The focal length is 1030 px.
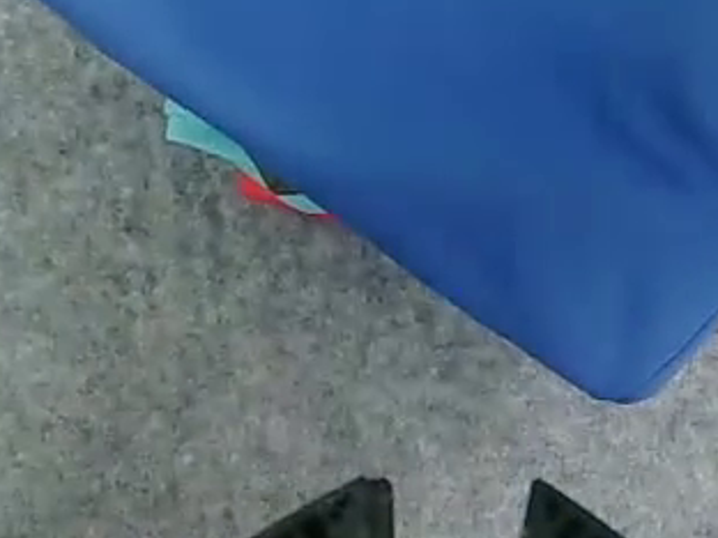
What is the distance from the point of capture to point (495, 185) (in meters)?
0.199

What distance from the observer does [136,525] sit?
0.264 m

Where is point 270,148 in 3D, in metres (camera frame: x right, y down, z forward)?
(-0.016, -0.022, 0.198)

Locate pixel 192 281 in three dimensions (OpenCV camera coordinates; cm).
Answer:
(-4.1, 0.3, 26.2)

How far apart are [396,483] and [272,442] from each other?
0.035m

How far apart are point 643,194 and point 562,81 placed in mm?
27

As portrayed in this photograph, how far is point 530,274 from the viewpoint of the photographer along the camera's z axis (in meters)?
0.203

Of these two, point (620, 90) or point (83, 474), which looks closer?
point (620, 90)

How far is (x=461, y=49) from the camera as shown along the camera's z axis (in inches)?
7.79

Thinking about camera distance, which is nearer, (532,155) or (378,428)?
(532,155)

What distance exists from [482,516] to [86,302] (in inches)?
4.61

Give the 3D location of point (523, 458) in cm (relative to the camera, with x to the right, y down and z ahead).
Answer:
(4.5, 5.2, 28.0)

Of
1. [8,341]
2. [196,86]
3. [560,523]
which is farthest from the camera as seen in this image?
[8,341]

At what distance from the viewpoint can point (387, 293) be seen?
27.0 cm

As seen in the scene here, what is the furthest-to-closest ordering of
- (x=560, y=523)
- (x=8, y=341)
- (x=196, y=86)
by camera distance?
(x=8, y=341) > (x=196, y=86) > (x=560, y=523)

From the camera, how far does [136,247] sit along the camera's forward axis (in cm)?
26.0

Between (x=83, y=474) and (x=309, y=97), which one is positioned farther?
(x=83, y=474)

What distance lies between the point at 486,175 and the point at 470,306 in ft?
0.091

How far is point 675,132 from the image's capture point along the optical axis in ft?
0.649

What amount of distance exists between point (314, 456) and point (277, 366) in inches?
1.01

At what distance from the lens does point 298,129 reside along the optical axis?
0.197 meters

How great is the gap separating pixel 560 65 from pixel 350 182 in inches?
1.80

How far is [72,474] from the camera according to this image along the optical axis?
261 mm
